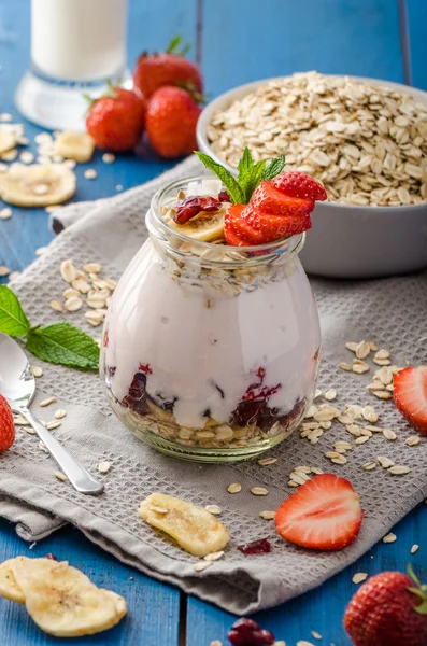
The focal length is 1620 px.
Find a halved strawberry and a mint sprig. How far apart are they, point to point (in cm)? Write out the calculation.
Halved strawberry: pixel (321, 514), depth ≈ 59.2 cm
Mint sprig: pixel (244, 174), depth ≈ 59.5 cm
Offset in the image plane ≈ 12.7 cm
Depth offset = 59.5 - 59.2 = 0.3 cm
Total distance = √(offset in the image plane² + depth offset²) = √(12.7² + 0.3²) = 12.7 cm
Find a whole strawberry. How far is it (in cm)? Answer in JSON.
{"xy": [172, 122], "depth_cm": 82.0}
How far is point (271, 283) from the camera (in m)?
0.588
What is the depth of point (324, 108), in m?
0.739
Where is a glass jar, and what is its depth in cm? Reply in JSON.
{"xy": [211, 343], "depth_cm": 58.3}
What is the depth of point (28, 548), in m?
0.582
